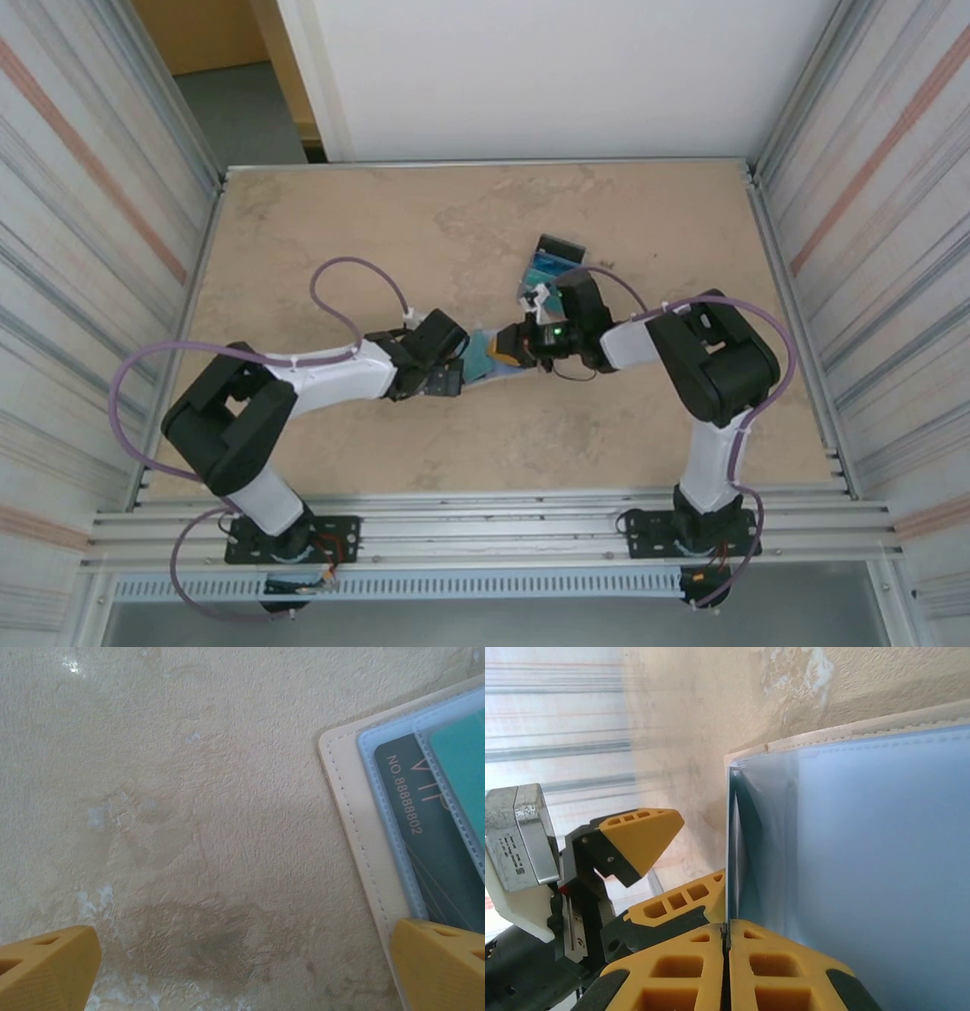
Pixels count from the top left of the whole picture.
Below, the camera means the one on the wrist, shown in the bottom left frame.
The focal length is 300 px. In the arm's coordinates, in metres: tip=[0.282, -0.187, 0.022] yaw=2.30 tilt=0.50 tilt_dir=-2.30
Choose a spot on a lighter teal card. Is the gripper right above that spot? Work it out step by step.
Lighter teal card: at (462, 761)
Going straight down, the gripper lands at: (243, 928)
Gap right in the image ≈ 0.066 m
Gap up in the image ≈ 0.055 m
Image right, in the arm's axes = (cos(yaw), sin(yaw)) = (cos(2.30), sin(2.30)) = (-0.666, 0.746)
Image up, in the arm's axes = (-sin(yaw), cos(yaw)) = (-0.746, -0.666)
Move = gap right * image right + gap up * image up = 0.066 * (-0.666, 0.746) + 0.055 * (-0.746, -0.666) = (-0.085, 0.013) m
Goal = tip + move = (0.282, -0.187) + (-0.085, 0.013) = (0.197, -0.174) m
Distance to move = sqrt((-0.085)^2 + 0.013^2) = 0.086 m
Lined up (within 0.02 m)? 0.086 >= 0.02, so no
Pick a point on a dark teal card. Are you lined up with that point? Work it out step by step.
Dark teal card: at (432, 845)
Going straight down, the gripper lands at: (243, 928)
Gap right in the image ≈ 0.060 m
Gap up in the image ≈ 0.030 m
Image right, in the arm's axes = (cos(yaw), sin(yaw)) = (cos(2.30), sin(2.30)) = (-0.666, 0.746)
Image up, in the arm's axes = (-sin(yaw), cos(yaw)) = (-0.746, -0.666)
Move = gap right * image right + gap up * image up = 0.060 * (-0.666, 0.746) + 0.030 * (-0.746, -0.666) = (-0.062, 0.025) m
Goal = tip + move = (0.282, -0.187) + (-0.062, 0.025) = (0.220, -0.162) m
Distance to move = sqrt((-0.062)^2 + 0.025^2) = 0.067 m
Lined up (within 0.02 m)? 0.067 >= 0.02, so no
